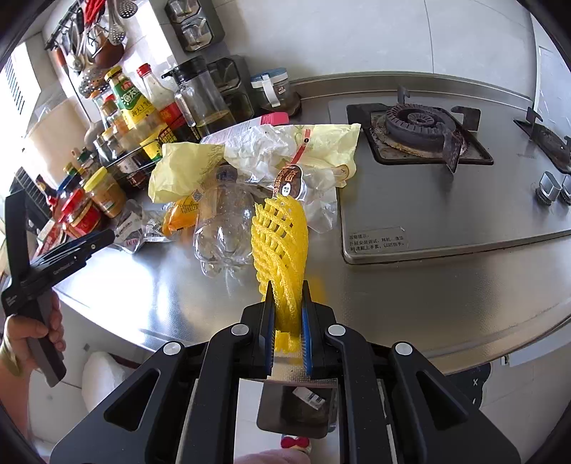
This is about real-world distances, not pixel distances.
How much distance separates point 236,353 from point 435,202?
0.723ft

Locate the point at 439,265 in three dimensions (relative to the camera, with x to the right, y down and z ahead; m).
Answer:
(0.136, 0.027, 0.158)

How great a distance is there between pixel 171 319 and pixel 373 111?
1.241 ft

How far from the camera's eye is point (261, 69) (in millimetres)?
445

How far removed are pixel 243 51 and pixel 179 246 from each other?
1.638 ft

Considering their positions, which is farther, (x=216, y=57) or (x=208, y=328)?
(x=216, y=57)

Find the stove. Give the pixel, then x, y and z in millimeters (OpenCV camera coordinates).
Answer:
(421, 132), at (184, -137, 230)

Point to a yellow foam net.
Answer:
(280, 243)

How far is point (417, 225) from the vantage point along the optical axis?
177 millimetres

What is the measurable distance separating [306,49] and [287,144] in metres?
0.412

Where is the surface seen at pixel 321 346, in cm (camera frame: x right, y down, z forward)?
(1.3, 4.1, 7.3)

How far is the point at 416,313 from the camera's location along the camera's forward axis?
5.58 inches

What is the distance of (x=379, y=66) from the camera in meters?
0.397

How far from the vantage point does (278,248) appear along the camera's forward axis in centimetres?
11.5

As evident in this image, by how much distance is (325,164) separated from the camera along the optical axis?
0.218 m

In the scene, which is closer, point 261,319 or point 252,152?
point 261,319

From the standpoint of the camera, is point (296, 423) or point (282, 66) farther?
point (296, 423)

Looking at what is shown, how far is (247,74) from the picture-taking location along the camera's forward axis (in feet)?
1.377

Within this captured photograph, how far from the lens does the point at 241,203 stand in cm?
19.8
